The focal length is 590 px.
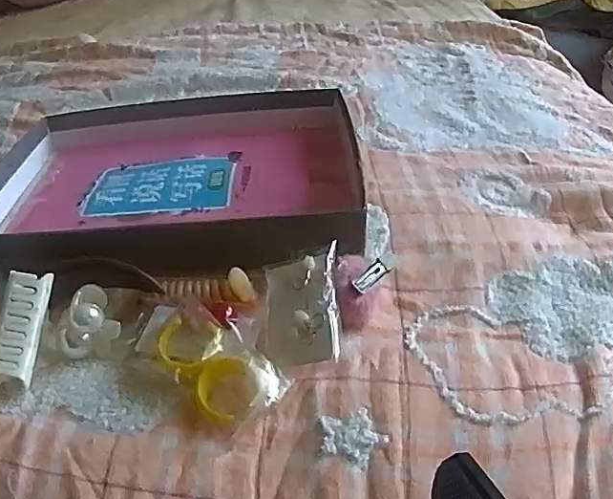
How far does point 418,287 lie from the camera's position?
14.68 inches

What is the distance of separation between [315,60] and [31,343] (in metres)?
0.567

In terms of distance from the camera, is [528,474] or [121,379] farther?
[121,379]

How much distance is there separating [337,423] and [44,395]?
16.9cm

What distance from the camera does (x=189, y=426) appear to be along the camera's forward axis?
0.954ft

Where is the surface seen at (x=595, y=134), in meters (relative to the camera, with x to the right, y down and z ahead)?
(0.307, -0.122, 0.555)

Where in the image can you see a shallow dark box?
[162, 240]

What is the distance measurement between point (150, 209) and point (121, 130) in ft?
0.500

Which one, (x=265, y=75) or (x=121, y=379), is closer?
(x=121, y=379)

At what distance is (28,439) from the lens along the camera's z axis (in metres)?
0.279

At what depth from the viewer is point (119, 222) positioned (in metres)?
0.439

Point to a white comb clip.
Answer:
(16,329)

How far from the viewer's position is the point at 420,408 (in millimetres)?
295

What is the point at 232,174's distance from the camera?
1.581 feet

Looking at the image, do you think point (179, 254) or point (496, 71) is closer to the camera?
point (179, 254)

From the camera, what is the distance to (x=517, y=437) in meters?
0.280

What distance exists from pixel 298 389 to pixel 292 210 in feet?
0.539

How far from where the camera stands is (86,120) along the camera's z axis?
0.553m

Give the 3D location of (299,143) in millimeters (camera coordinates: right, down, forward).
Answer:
(-5, -96, 533)

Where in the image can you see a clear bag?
[224, 381]
